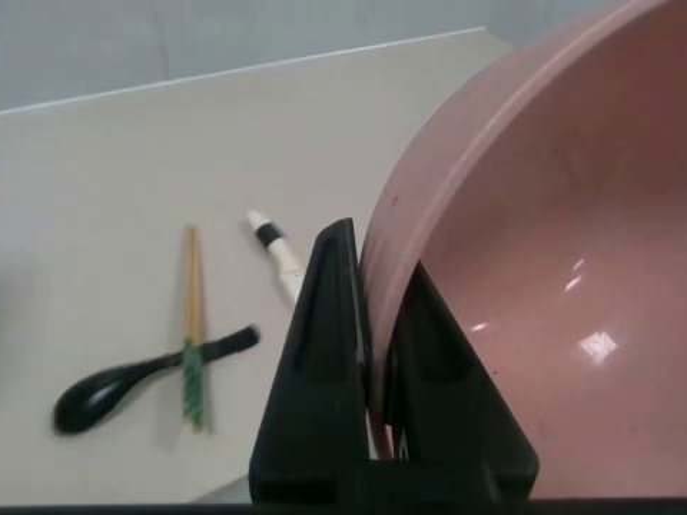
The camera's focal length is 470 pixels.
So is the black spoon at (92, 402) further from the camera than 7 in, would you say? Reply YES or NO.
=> YES
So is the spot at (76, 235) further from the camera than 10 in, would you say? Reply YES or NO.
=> YES
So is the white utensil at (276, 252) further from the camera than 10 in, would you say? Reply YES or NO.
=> YES
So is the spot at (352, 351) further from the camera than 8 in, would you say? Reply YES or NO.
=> NO
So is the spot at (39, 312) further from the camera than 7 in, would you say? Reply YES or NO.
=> YES
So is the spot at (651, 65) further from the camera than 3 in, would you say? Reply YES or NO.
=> YES
